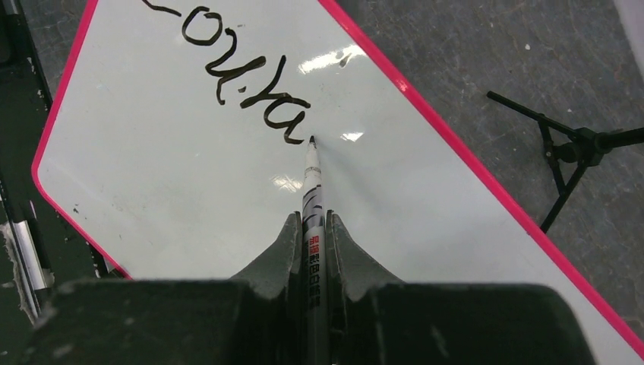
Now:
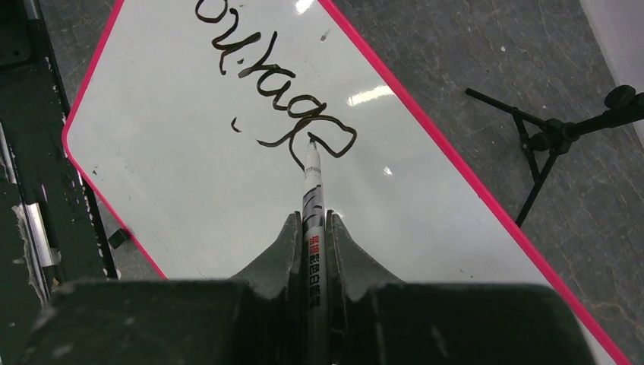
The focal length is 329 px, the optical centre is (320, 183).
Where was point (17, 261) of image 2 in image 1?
[7, 285]
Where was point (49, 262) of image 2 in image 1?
[42, 285]
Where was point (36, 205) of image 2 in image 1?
[24, 223]
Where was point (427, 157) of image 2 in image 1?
[472, 199]
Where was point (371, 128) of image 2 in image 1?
[408, 164]
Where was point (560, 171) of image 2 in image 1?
[583, 179]
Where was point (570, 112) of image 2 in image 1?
[596, 116]
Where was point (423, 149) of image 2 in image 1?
[468, 190]
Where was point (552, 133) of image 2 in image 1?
[582, 143]
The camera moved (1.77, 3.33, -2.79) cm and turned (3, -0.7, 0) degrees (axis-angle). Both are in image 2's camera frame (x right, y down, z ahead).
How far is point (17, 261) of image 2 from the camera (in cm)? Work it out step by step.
Same point in image 1: (7, 285)
Lens distortion: small
Corrected for the turn = (7, 285) rotated by (-3, 0.7, 0) degrees = (9, 303)
Disparity in y = 303 - 261 = 42 px
Pixels from centre = 303 - 183 = 120 px
Depth = (focal length × move down - pixels from centre × move ahead) / disparity = (329 × 3.33 - 120 × (-2.79)) / 42 = (1095.57 - (-334.8)) / 42 = 1430.37 / 42 = 34.1 cm
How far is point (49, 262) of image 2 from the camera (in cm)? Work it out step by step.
Same point in image 1: (42, 285)
Lens distortion: small
Corrected for the turn = (42, 285) rotated by (-3, 0.7, 0) degrees = (44, 303)
Disparity in y = 303 - 262 = 41 px
Pixels from centre = 303 - 183 = 120 px
Depth = (focal length × move down - pixels from centre × move ahead) / disparity = (329 × 3.33 - 120 × (-2.79)) / 41 = (1095.57 - (-334.8)) / 41 = 1430.37 / 41 = 34.9 cm
